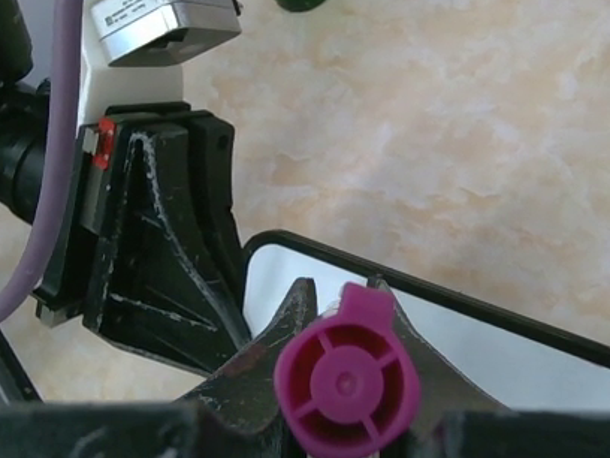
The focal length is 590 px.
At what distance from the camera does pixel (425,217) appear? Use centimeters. 39.1
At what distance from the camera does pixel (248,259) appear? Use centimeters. 26.2
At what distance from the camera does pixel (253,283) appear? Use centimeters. 25.9
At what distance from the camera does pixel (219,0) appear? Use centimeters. 23.6
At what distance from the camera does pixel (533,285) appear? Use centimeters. 34.2
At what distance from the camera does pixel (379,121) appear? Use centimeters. 44.5
